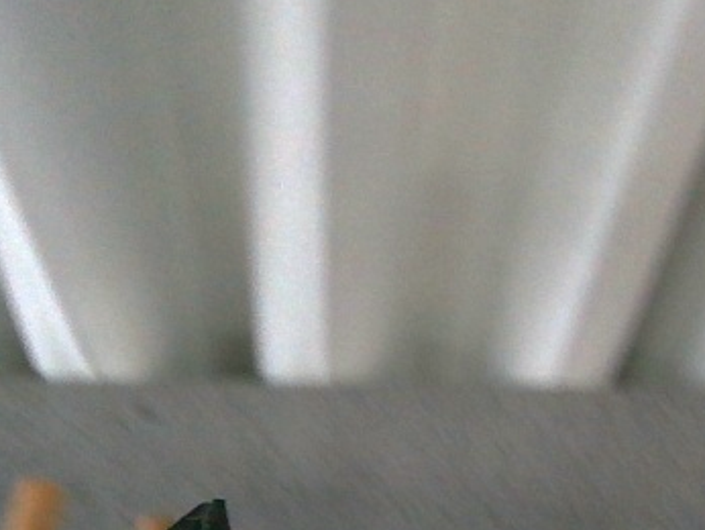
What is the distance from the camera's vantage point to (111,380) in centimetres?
52.8

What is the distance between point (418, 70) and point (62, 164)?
0.178 meters

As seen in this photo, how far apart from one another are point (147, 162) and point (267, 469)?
18.4 cm

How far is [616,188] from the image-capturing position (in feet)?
1.385

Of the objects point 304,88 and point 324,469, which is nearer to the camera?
point 304,88

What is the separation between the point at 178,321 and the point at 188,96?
6.16 inches

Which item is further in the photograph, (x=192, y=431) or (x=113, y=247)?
(x=192, y=431)

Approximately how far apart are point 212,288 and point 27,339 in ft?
0.394

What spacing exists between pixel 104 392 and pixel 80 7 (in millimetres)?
239

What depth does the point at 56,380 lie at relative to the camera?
527mm

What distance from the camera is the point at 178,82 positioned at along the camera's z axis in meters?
0.414

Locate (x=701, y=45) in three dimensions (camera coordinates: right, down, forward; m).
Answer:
(0.158, -0.099, 0.364)

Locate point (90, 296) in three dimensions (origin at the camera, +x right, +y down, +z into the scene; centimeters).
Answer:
(-14.6, 1.9, 48.1)

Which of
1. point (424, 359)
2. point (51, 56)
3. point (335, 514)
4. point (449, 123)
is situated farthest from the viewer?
point (424, 359)

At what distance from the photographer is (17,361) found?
549 mm

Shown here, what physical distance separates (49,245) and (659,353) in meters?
0.402

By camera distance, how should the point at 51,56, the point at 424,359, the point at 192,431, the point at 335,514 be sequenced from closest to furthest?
the point at 51,56, the point at 335,514, the point at 192,431, the point at 424,359

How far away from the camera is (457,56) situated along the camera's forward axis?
0.397 m

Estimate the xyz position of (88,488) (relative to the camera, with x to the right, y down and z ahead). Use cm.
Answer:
(-14.7, 12.6, 46.4)

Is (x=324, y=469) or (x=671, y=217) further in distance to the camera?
(x=324, y=469)

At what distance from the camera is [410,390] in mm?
532

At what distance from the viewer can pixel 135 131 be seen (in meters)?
0.423

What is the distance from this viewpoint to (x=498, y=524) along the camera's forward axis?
0.452 metres
